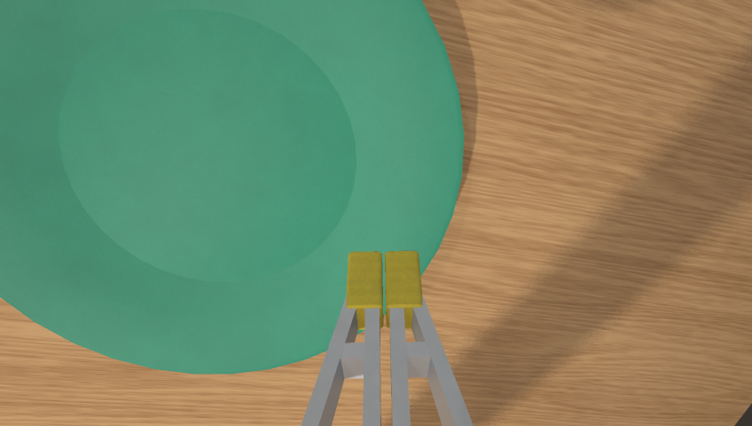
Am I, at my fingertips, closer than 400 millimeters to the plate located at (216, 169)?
Yes.

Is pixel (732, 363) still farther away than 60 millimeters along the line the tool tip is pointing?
Yes.

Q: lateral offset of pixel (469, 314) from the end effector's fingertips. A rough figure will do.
Laterally, pixel (469, 314) lies away from the gripper tips by 64 millimeters right.

